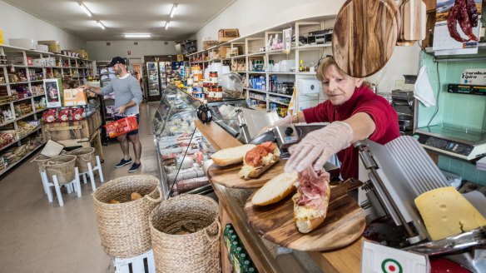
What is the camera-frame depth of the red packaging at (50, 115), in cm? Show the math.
Edges: (42, 116), (57, 116)
Real span across the view ≈ 23.5 cm
Apparent span = 57 − 42 = 15 px
Focal length ≈ 290 px
Distance = focal length × real span ÷ apparent span = 290 × 23.5 ÷ 15 = 454.3 cm
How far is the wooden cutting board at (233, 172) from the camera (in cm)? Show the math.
Edges: (209, 178), (283, 171)
Real span across the view ≈ 36.0 cm
Apparent span = √((283 − 209)² + (178 − 171)²) = 74 px
Distance = focal length × real span ÷ apparent span = 290 × 36.0 ÷ 74 = 141.1 cm
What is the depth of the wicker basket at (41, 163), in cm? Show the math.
Edges: (50, 157), (38, 170)
Real span across the view ≈ 24.7 cm
Apparent span = √((50 − 38)² + (170 − 157)²) = 18 px
Distance = focal length × real span ÷ apparent span = 290 × 24.7 ÷ 18 = 397.9 cm
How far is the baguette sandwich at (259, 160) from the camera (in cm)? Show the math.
Edges: (239, 175), (277, 145)
Real span across the view ≈ 23.5 cm
Apparent span = √((277 − 239)² + (175 − 145)²) = 48 px
Distance = focal length × real span ÷ apparent span = 290 × 23.5 ÷ 48 = 142.0 cm
